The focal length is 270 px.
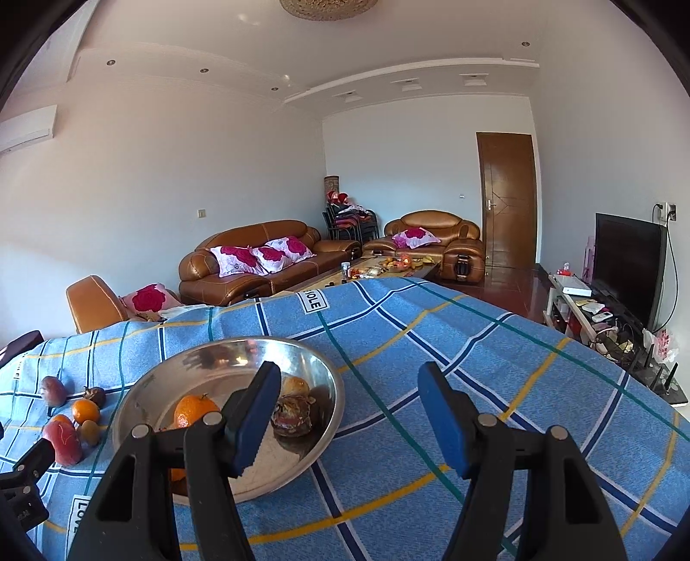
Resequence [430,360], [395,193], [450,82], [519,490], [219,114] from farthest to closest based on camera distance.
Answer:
[395,193], [450,82], [219,114], [430,360], [519,490]

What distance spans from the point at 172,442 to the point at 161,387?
24.5 cm

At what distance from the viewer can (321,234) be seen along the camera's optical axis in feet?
14.07

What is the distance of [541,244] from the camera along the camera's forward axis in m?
3.20

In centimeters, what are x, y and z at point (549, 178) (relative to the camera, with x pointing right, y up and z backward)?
(272.6, 160.5, -253.8)

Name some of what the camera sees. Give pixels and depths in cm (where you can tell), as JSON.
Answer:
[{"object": "bowl", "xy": [142, 389], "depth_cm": 21.6}, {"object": "TV stand", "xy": [584, 323]}]

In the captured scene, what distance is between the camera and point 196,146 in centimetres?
224.1

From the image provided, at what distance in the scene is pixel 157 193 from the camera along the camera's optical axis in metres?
1.99

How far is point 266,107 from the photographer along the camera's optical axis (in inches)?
116.94

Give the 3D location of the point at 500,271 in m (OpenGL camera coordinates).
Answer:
(2.254, 0.377, -3.436)

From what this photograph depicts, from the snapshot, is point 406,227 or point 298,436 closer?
point 298,436

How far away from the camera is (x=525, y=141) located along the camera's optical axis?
2809 mm

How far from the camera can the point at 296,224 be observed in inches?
138.08

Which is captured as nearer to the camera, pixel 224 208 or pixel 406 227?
pixel 224 208

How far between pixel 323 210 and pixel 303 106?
1.89 meters

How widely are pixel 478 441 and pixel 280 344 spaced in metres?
0.27

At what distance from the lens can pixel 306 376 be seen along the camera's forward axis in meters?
0.28

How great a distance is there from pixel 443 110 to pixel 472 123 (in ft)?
1.64
